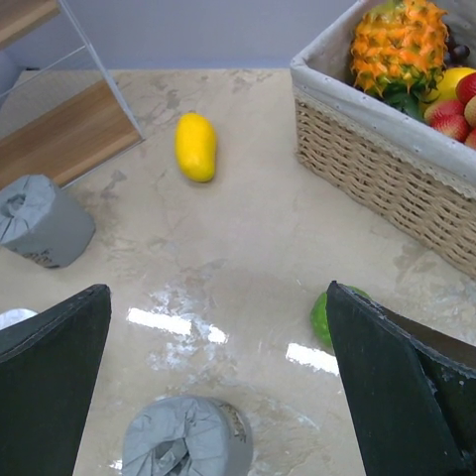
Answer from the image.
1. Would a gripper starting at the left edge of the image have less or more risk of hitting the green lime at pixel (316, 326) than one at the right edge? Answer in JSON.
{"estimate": "less"}
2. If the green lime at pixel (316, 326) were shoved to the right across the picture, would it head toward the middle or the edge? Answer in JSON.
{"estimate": "the edge"}
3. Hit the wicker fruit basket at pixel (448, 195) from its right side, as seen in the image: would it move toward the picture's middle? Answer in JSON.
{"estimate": "yes"}
